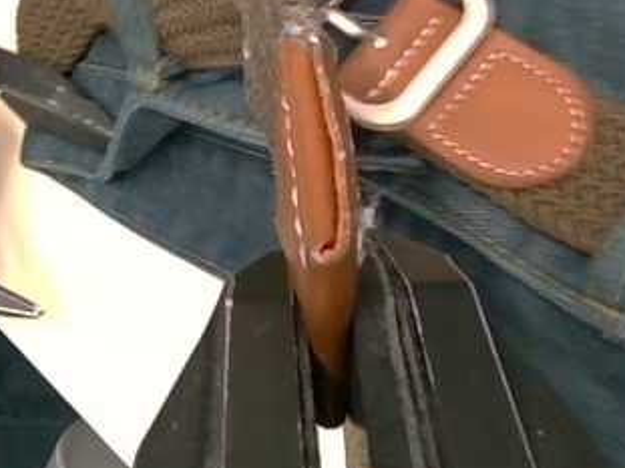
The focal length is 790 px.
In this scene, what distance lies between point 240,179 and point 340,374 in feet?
0.507

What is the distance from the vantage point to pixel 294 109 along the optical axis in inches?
3.07

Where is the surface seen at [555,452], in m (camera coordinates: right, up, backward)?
(0.019, -0.017, -0.063)

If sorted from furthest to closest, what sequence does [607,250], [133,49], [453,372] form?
[133,49], [607,250], [453,372]

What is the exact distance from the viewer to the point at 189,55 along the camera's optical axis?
0.224 m

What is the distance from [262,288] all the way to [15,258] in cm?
26.4

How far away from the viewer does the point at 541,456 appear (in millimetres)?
63

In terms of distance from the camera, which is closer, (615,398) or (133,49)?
(615,398)

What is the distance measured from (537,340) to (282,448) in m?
0.106

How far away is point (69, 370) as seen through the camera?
27.5cm

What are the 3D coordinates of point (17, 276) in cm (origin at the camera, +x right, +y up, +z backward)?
(-11.8, -1.7, -31.1)

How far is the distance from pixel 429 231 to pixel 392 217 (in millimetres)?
11

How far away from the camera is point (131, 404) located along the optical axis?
0.830 ft

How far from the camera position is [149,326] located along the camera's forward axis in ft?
0.840

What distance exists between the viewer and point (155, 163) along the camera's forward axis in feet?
0.831

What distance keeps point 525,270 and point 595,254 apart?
0.015 meters

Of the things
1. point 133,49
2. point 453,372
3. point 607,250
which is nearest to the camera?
point 453,372

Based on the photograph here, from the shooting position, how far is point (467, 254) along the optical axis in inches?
6.70

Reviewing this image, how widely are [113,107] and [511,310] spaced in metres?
0.156

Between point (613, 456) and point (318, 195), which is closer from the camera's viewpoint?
point (318, 195)

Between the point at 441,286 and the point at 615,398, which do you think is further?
the point at 615,398

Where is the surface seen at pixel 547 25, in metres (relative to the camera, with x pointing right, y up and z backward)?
(0.052, 0.046, -0.172)

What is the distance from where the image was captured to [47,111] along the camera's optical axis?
26.5cm
